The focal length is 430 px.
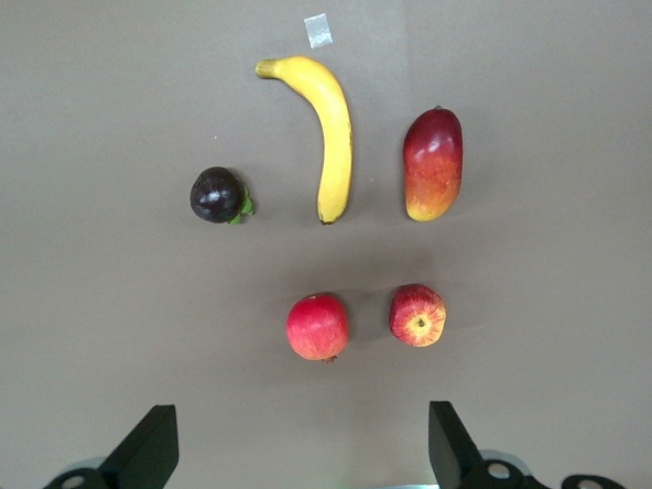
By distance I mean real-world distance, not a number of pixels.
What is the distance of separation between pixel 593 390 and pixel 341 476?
0.38m

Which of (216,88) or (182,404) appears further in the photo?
(182,404)

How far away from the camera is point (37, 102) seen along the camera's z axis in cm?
48.8

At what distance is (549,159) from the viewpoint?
1.585ft

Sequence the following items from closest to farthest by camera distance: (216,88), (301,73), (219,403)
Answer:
(301,73), (216,88), (219,403)

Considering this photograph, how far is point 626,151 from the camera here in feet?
1.56

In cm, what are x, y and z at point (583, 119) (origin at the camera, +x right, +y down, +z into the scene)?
(28.6, -13.9, 46.8)

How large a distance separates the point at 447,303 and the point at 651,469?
42.0 centimetres

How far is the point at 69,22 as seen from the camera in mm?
461

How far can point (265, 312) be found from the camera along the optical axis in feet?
1.84

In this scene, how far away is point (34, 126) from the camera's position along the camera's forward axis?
0.50 meters

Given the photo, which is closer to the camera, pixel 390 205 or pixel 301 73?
pixel 301 73

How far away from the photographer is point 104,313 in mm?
572

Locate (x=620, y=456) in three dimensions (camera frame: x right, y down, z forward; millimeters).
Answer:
(433, 312, 610)

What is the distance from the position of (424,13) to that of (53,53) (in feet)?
1.32

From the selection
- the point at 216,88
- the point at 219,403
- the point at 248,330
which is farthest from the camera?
the point at 219,403

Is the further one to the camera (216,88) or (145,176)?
(145,176)

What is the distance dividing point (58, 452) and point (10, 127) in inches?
19.03

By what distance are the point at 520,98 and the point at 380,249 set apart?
0.754ft

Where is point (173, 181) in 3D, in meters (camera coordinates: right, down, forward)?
(-0.181, -0.075, 0.510)

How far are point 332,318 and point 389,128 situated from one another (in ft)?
0.75

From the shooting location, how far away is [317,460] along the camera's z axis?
637mm

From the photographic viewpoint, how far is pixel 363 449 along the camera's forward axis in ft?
2.06
